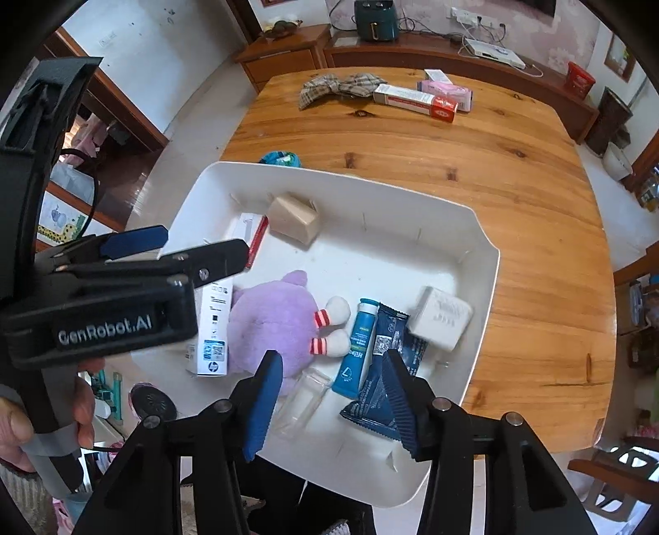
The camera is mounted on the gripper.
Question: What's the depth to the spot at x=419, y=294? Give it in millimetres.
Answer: 259 millimetres

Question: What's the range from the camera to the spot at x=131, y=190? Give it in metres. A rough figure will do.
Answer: 1.53 metres

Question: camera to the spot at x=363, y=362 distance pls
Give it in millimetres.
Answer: 237 millimetres

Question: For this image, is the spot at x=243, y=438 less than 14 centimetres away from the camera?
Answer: yes

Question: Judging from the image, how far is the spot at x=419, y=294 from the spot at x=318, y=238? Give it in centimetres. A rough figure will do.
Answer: 14 centimetres

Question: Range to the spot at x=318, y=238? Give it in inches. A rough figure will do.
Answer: 12 inches

